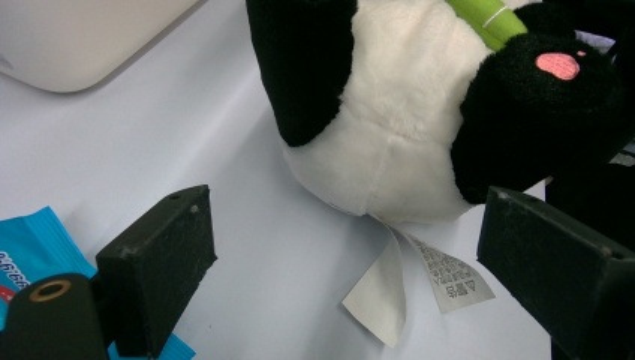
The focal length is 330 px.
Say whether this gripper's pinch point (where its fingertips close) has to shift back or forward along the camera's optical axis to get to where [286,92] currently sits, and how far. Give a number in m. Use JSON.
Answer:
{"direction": "forward", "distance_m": 0.031}

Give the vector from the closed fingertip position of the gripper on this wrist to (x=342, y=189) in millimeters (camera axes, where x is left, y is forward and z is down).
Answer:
(-3, 53, -3)

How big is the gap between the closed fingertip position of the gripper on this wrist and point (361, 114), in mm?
51

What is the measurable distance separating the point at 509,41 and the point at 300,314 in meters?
0.163

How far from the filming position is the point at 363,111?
14.6 cm

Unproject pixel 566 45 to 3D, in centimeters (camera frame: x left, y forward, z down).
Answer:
(-9.1, 11.8, -4.9)

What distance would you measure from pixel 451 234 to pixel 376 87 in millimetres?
121

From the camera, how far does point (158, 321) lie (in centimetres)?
6.8

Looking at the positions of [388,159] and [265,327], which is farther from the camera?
[265,327]

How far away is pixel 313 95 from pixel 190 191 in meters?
0.074

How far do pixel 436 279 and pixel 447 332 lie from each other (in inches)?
1.13

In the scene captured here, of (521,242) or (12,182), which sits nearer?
(521,242)

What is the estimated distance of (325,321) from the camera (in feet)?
0.590

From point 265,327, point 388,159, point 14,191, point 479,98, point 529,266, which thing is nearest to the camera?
point 529,266

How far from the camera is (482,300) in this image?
0.184 meters

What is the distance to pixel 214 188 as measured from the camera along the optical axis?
21.5 cm

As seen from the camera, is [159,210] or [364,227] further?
[364,227]

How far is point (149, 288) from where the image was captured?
0.065 m

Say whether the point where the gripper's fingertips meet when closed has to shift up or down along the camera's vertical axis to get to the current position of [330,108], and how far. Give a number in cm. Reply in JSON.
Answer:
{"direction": "up", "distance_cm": 4.0}

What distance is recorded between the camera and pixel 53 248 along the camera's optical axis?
15.6cm

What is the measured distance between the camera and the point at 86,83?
0.772 feet

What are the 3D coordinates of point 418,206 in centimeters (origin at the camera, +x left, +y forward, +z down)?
(-5.1, 16.4, 1.3)

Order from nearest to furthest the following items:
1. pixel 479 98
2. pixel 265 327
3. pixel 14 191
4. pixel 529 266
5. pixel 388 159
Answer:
pixel 529 266 < pixel 479 98 < pixel 388 159 < pixel 265 327 < pixel 14 191

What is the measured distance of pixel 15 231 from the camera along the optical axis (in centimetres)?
15.0

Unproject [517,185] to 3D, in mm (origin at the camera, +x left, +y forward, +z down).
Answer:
(-81, 131, 2)

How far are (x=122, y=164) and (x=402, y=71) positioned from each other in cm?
18.9

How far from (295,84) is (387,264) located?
0.121m
